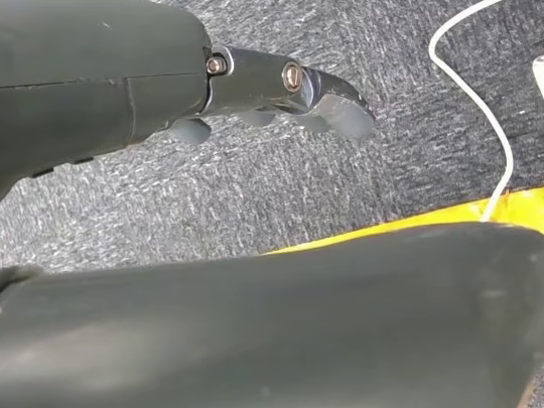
Q1. i need the depth for the spot at pixel (490, 165)
Give it in centimeters. Just the number.
A1. 56.9

Q2. 30 cm — is the spot at pixel (342, 32) closer than that to the camera? (yes/no)
A2. No

Q3. Of the spot at pixel (185, 210) and the spot at pixel (380, 224), which has the smaller depth?
A3. spot at pixel (380, 224)

Q4. In this image, is the spot at pixel (543, 164) over 30 cm away from the camera? (yes/no)
A4. Yes

Q5. does the spot at pixel (291, 140) sit further than 40 cm away from the lens
(yes/no)
A5. Yes

Q6. Taking depth into account, what's the distance between the spot at pixel (291, 140) and the spot at pixel (380, 224)? Give it in centimeters. Just the number.
A6. 17.8

